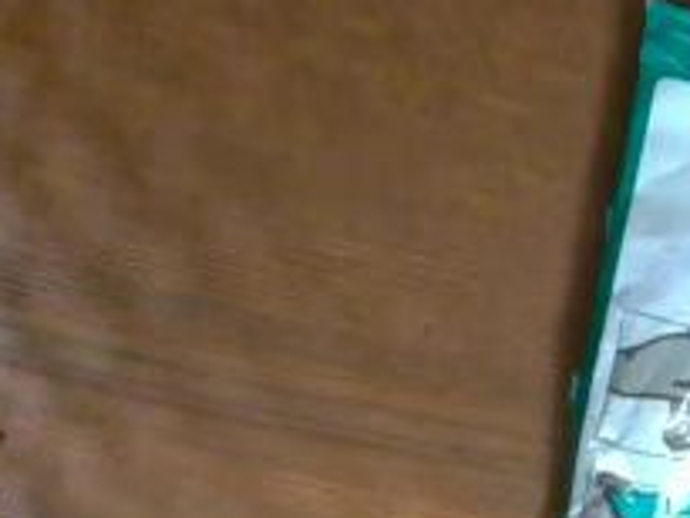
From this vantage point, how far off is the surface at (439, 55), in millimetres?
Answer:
287 millimetres, roughly.
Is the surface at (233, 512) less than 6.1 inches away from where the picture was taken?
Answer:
no
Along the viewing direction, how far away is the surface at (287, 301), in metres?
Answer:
Close to 0.314 metres.
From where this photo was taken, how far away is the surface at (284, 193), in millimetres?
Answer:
Depth: 305 millimetres.
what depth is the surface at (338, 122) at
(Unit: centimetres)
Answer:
Its depth is about 29.7 centimetres.
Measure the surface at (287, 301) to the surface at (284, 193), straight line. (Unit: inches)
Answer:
About 1.2 inches.
